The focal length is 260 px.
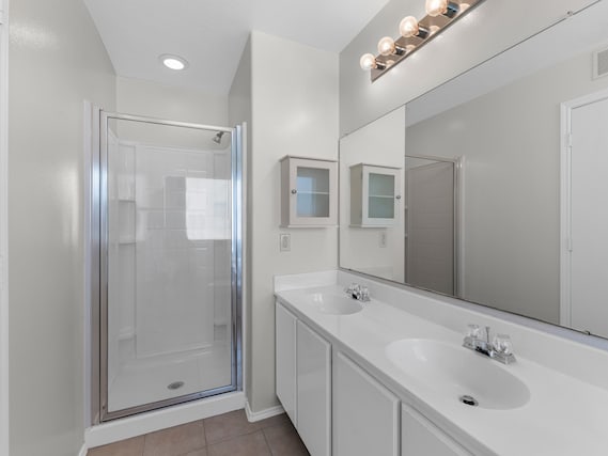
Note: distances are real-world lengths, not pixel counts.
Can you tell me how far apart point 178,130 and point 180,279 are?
131 centimetres

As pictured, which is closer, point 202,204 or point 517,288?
point 517,288

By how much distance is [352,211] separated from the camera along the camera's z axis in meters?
1.85

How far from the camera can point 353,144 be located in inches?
70.7

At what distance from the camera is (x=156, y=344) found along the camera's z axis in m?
2.09

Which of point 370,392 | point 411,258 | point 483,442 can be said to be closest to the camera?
point 483,442

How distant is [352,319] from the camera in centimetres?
125

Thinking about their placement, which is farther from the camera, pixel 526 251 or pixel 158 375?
pixel 158 375

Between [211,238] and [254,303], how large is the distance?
69 centimetres

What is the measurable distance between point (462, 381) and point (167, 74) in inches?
112

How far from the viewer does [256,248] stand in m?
1.69

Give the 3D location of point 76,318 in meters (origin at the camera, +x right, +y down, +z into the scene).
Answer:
(-1.21, 0.48, 1.37)

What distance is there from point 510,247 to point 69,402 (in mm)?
2125

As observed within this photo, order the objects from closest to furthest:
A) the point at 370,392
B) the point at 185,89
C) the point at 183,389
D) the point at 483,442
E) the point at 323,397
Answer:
the point at 483,442
the point at 370,392
the point at 323,397
the point at 183,389
the point at 185,89

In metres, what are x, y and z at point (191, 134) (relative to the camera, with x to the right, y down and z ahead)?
(-1.00, -0.84, 2.33)

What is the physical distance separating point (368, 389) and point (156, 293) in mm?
1869

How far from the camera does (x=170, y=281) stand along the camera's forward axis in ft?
7.01

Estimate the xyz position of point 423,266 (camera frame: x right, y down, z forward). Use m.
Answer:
(0.59, 0.19, 1.32)

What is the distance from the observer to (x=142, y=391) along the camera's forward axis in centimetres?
176

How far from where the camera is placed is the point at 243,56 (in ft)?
6.28

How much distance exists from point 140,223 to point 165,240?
0.22 m

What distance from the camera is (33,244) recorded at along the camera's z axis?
0.98 metres

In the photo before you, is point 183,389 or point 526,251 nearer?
point 526,251
